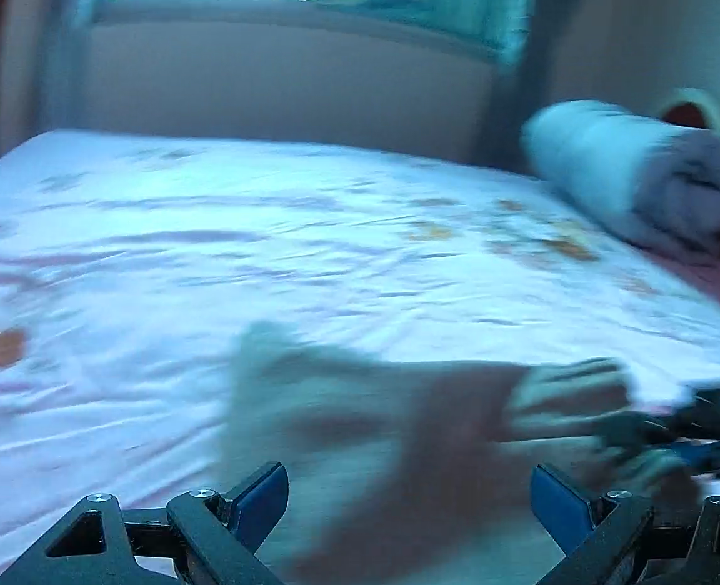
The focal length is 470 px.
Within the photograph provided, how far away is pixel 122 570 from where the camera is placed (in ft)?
0.198

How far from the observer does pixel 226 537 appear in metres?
0.076

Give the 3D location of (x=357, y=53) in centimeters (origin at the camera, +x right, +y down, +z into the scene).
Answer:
(-2.9, -86.4, 152.8)

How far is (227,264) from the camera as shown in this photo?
0.507 meters

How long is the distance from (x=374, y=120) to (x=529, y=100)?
587 mm

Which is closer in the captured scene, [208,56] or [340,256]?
[340,256]

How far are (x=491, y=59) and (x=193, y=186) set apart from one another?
4.514 feet

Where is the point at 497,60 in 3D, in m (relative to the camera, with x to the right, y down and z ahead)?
(0.506, -0.929, 1.624)

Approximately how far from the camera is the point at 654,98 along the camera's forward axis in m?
1.343

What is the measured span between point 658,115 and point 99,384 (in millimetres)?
1669

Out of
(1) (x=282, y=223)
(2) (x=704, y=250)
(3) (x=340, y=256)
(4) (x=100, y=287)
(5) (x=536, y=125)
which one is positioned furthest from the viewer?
(5) (x=536, y=125)

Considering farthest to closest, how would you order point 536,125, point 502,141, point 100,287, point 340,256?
point 502,141, point 536,125, point 340,256, point 100,287

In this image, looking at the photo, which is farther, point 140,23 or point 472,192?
point 140,23

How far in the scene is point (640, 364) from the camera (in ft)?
1.512

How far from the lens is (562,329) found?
50.1 centimetres

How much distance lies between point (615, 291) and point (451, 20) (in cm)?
162.3

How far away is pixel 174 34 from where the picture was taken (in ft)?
4.449

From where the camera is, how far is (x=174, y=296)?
0.439 meters

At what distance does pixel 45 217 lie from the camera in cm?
58.5

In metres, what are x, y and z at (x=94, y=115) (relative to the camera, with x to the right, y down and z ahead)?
(-0.957, -0.659, 1.398)

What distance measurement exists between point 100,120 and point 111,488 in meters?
1.599

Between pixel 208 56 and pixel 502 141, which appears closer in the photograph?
pixel 208 56

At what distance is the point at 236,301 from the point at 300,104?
1303mm
